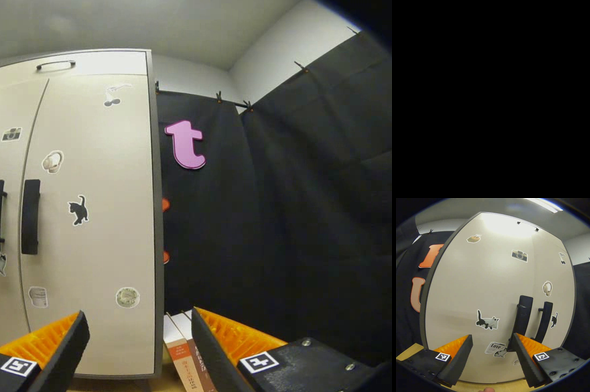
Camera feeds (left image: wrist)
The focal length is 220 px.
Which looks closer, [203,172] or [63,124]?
[63,124]

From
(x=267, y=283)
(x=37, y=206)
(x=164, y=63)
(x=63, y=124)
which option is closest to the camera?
(x=37, y=206)

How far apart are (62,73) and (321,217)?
984 mm

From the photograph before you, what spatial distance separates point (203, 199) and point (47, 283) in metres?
0.743

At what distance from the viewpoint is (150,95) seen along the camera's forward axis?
0.454m

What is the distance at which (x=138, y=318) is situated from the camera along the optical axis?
339 millimetres

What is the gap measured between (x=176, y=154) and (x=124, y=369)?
0.912 m

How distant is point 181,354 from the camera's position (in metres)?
0.458

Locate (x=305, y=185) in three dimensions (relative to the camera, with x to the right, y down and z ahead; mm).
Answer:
(454, -54, 797)

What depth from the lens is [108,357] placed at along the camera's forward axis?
293 millimetres

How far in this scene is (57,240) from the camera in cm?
31.4

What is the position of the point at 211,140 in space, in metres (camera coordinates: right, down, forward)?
(0.088, -0.309, 1.044)

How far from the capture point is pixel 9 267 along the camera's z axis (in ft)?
0.874

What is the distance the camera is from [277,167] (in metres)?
0.934

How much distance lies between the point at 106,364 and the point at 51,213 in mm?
387

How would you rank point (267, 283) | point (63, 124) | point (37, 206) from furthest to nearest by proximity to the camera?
point (267, 283) > point (63, 124) > point (37, 206)

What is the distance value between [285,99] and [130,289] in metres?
1.042

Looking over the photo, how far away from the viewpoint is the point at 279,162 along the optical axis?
0.926 metres

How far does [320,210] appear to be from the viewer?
2.390ft

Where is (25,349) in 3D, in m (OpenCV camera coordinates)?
(-0.079, 0.090, 0.054)

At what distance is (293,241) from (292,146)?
0.444m

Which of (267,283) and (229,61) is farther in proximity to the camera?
(229,61)

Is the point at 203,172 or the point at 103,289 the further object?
the point at 203,172
